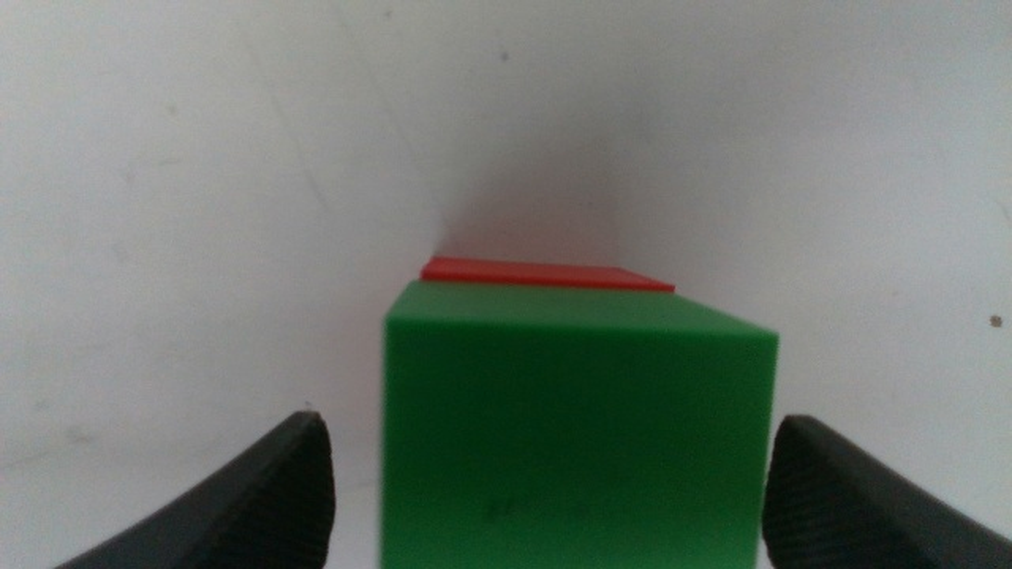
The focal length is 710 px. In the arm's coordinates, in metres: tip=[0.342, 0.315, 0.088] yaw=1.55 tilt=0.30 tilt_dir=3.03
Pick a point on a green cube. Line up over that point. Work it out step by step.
Green cube: at (577, 419)
Where the gripper would land: (546, 473)
Gap right in the picture ~ 0.003 m
Gap up in the picture ~ 0.013 m
Picture right, in the arm's axes = (cos(yaw), sin(yaw)) = (cos(1.55), sin(1.55)) = (0.021, 1.000)
Picture up, in the arm's axes = (-sin(yaw), cos(yaw)) = (-1.000, 0.021)
Move = gap right * picture right + gap up * picture up = 0.003 * (0.021, 1.000) + 0.013 * (-1.000, 0.021) = (-0.013, 0.003) m
Goal = tip + move = (0.342, 0.315) + (-0.013, 0.003) = (0.329, 0.318) m
Length of the move = sqrt((-0.013)**2 + 0.003**2) = 0.013 m
Already lined up (within 0.02 m)? 0.013 < 0.02, so yes
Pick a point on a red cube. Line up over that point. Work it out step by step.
Red cube: at (544, 275)
Where the gripper would land: (546, 473)
Gap right in the picture ~ 0.003 m
Gap up in the picture ~ 0.030 m
Picture right, in the arm's axes = (cos(yaw), sin(yaw)) = (cos(1.55), sin(1.55)) = (0.021, 1.000)
Picture up, in the arm's axes = (-sin(yaw), cos(yaw)) = (-1.000, 0.021)
Move = gap right * picture right + gap up * picture up = 0.003 * (0.021, 1.000) + 0.030 * (-1.000, 0.021) = (-0.030, 0.004) m
Goal = tip + move = (0.342, 0.315) + (-0.030, 0.004) = (0.312, 0.319) m
Length of the move = sqrt((-0.030)**2 + 0.004**2) = 0.030 m
Already lined up (within 0.02 m)? 0.030 >= 0.02, so no
